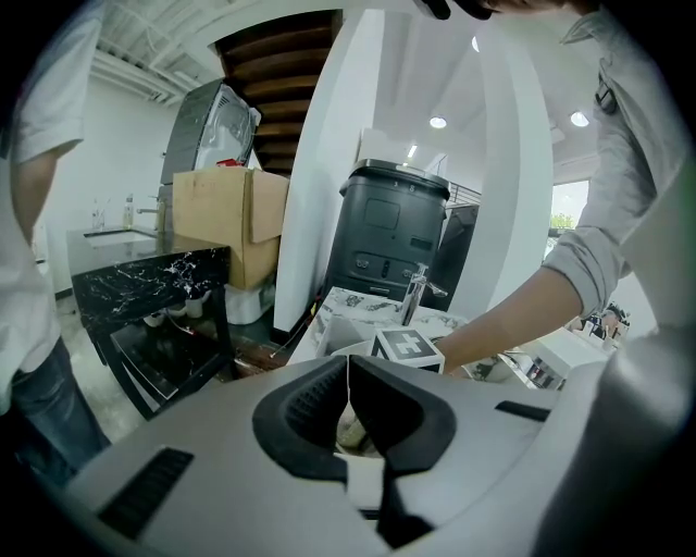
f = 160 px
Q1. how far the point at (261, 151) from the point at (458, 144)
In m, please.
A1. 4.716 m

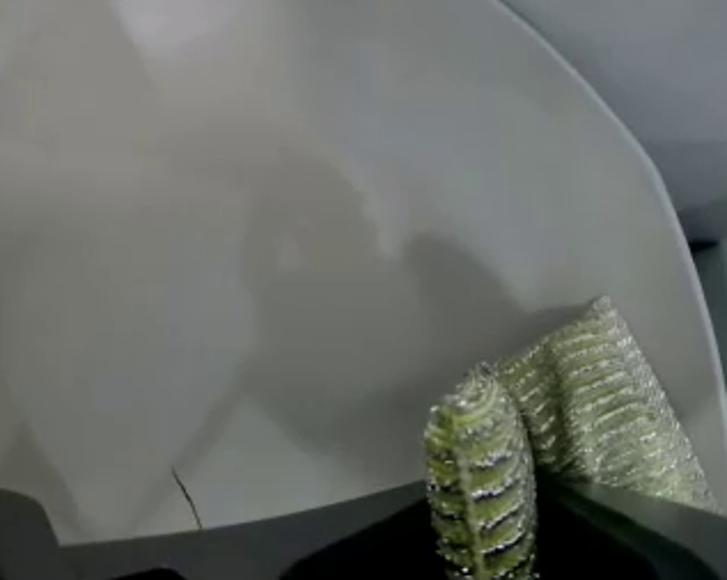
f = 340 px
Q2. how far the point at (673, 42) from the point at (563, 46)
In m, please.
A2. 0.040 m

